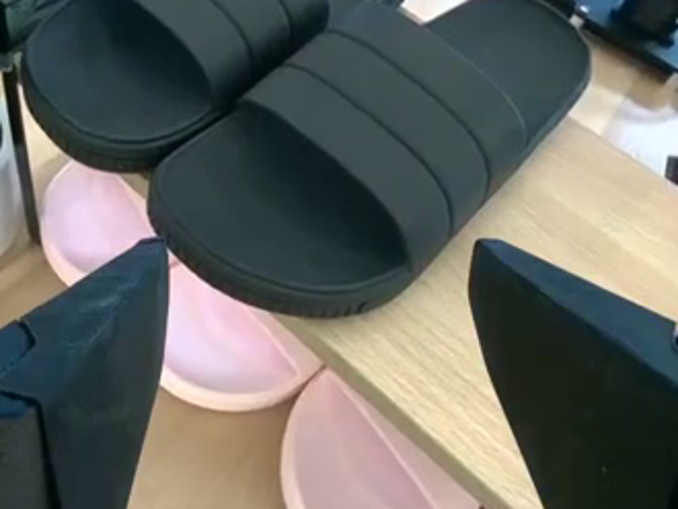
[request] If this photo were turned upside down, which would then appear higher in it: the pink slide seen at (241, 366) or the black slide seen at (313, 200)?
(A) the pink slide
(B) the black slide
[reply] A
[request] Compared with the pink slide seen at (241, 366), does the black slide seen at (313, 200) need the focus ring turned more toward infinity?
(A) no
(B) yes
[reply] A
